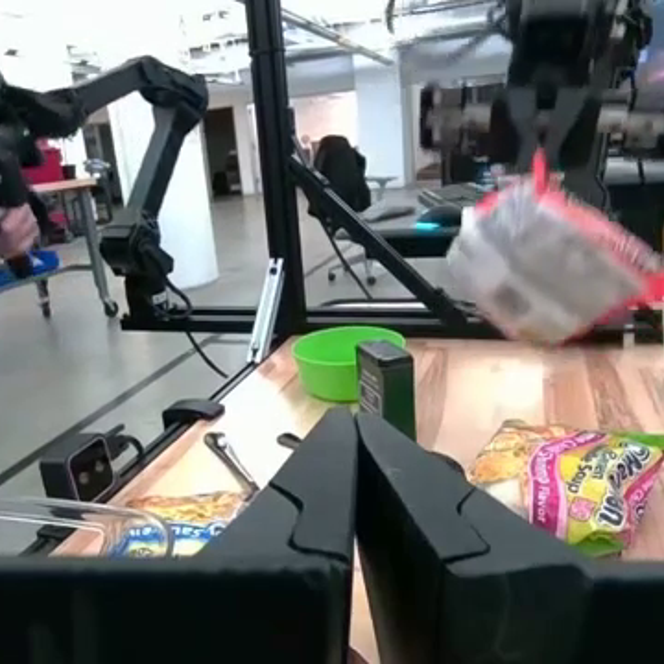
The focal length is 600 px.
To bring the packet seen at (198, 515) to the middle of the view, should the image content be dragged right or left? right
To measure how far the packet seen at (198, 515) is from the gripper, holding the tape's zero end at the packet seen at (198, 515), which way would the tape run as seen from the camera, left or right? right
